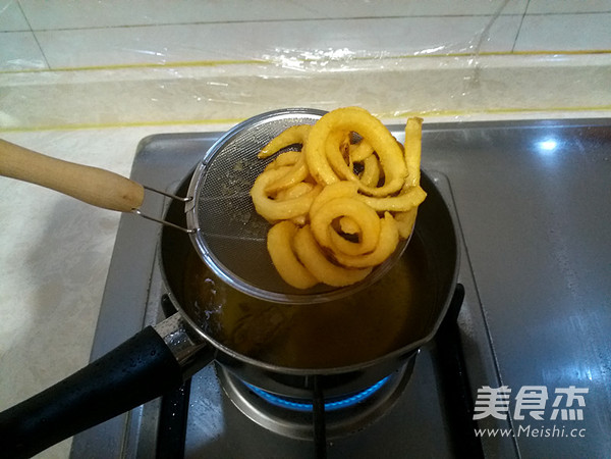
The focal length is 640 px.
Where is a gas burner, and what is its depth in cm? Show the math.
Location: (303, 408)
Endpoints: (236, 406), (393, 404)
Span in pixels = √((393 − 236)² + (406 − 404)²) = 157 px
Actual span ≈ 9.8 cm
Distance = focal length × actual span / span in pixels = 640 × 9.8 / 157 = 39.9 cm
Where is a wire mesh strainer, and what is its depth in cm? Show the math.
Location: (238, 214)
Endpoints: (222, 137), (281, 302)
Span in pixels = √((281 − 222)² + (302 − 137)²) = 175 px
Actual span ≈ 11.6 cm
Distance = focal length × actual span / span in pixels = 640 × 11.6 / 175 = 42.4 cm
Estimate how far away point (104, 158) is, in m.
0.550
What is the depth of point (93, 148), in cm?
56.0
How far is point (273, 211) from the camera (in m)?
0.385
